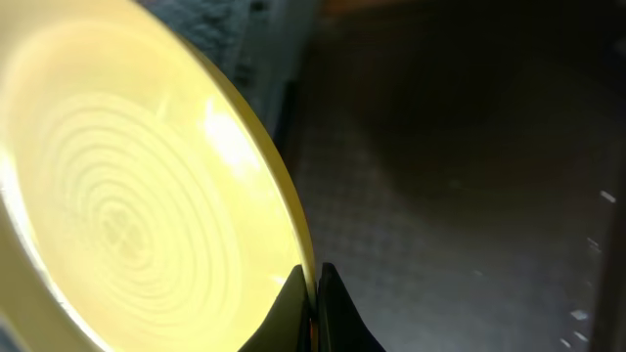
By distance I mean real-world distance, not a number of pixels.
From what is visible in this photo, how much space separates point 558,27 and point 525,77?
0.039 meters

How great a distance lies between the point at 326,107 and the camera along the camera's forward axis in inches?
13.94

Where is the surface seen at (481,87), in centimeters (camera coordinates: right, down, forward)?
(13.9, -7.0, 25.5)

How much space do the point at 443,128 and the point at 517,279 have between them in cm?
12.8

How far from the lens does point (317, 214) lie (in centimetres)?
34.3

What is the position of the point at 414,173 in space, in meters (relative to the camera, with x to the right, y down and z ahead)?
(0.092, -0.001, 0.282)

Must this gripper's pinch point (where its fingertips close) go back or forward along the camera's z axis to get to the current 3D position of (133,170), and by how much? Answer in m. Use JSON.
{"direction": "forward", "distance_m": 0.038}

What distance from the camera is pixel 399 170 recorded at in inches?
11.46

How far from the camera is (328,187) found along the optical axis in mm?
339

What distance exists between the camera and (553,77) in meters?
0.226

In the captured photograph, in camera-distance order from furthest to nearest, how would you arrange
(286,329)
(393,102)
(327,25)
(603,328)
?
(327,25) → (393,102) → (603,328) → (286,329)

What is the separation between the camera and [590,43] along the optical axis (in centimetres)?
21.5

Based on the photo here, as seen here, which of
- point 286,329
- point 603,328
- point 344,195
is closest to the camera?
point 286,329

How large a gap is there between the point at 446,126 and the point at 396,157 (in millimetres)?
50

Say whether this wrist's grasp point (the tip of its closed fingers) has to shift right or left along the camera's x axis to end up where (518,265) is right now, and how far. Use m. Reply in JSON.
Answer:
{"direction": "right", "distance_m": 0.149}

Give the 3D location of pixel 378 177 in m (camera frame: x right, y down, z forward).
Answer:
(0.065, 0.003, 0.304)

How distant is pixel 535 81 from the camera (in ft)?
0.762

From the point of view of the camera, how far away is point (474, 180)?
0.820 feet

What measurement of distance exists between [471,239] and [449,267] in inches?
1.15

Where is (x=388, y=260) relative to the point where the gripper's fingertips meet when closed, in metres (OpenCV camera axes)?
(0.071, 0.043, 0.191)

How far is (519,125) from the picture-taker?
9.25 inches

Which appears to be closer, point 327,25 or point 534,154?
point 534,154

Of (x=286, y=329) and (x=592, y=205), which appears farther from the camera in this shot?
(x=592, y=205)

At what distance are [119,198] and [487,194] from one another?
9.58 inches

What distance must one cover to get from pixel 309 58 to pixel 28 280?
1.047 ft

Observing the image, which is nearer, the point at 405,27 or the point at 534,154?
the point at 534,154

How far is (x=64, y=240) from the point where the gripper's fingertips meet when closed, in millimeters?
134
